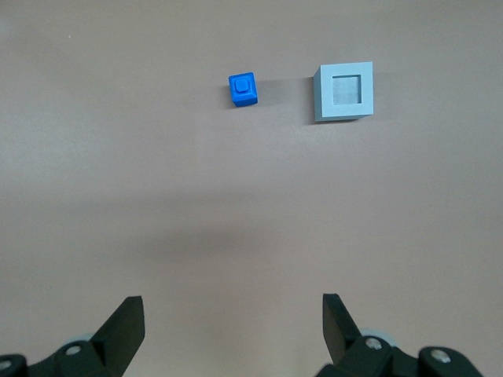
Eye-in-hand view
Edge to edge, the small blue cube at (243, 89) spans 1.8 inches.
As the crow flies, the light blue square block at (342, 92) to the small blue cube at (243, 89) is 6.9 inches.
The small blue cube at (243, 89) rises 2.7 inches from the work surface.
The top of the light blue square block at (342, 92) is 2.8 inches above the work surface.
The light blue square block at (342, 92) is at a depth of 21.1 inches.
